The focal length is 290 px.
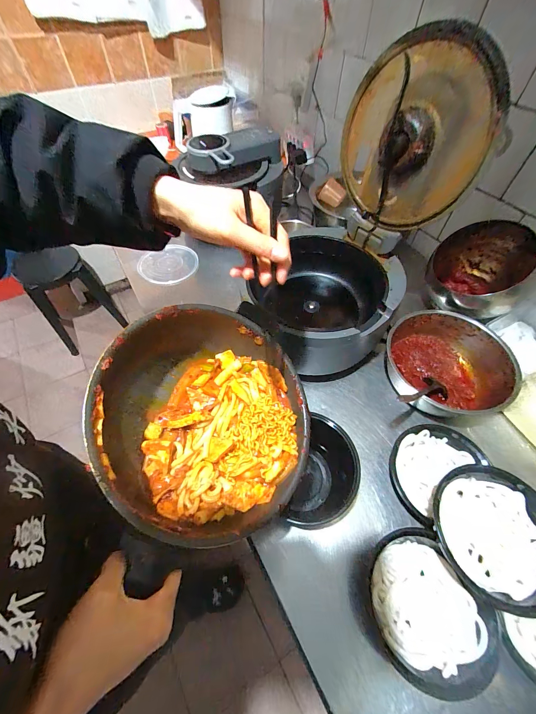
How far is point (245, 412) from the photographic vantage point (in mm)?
414

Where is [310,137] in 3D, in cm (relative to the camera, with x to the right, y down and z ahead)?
(16.3, -84.0, 110.7)

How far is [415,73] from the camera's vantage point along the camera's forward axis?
1.445 ft

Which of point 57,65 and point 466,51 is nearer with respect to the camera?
point 466,51

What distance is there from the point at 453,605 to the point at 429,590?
3.0 centimetres

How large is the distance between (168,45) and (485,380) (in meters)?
1.72

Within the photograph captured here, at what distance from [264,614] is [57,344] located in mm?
1924

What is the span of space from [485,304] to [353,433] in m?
0.41

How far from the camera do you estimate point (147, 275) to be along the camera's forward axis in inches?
33.21

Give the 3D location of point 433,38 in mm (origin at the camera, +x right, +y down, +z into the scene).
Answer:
(232, -446, 406)

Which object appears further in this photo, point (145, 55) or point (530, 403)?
point (145, 55)

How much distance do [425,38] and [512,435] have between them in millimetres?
680

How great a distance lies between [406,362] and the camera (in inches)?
25.13

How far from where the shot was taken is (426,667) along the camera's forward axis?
1.224 feet

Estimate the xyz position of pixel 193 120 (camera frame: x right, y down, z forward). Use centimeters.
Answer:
(-26.5, -84.3, 103.3)

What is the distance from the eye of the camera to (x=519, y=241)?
664mm

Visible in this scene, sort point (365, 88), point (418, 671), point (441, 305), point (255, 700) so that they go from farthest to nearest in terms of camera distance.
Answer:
point (255, 700) > point (441, 305) > point (365, 88) > point (418, 671)

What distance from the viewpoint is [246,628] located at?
1170mm

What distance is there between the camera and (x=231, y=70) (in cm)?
129.4

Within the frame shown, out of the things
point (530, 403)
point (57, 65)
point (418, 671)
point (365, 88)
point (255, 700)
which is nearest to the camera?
point (418, 671)

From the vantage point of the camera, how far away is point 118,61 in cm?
120.5

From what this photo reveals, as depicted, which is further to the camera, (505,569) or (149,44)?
(149,44)

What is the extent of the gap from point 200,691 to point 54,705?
134.9 centimetres
